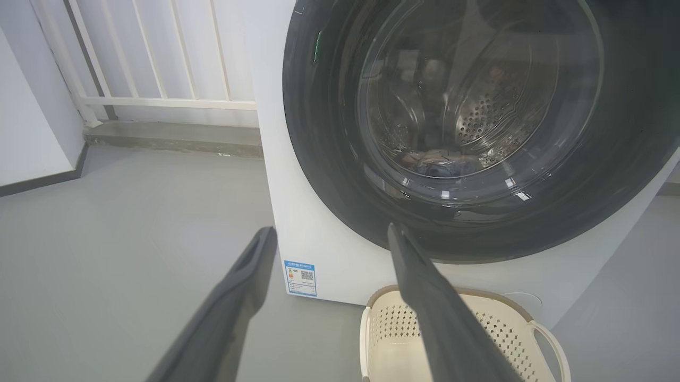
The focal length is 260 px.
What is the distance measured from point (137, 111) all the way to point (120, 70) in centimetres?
22.8

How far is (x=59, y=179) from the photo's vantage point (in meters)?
1.105

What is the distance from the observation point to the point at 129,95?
1289 mm

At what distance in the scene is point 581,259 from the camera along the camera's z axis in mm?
396

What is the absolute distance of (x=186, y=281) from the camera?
64.9cm

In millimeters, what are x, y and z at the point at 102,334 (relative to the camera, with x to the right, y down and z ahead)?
(-507, 323, 526)

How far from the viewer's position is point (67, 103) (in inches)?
47.40

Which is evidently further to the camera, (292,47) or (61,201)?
(61,201)

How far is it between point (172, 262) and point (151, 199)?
413 millimetres

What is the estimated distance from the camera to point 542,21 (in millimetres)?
266

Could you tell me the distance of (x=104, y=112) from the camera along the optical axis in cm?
138.6

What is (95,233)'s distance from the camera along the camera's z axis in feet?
2.667

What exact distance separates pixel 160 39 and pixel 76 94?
2.042 feet

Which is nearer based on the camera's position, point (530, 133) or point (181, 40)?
point (530, 133)

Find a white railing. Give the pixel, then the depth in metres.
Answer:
[160, 101], 1.260 metres

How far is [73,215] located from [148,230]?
1.204 ft

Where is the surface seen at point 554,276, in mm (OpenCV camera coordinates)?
(369, 155, 422)

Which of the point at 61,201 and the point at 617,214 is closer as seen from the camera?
the point at 617,214
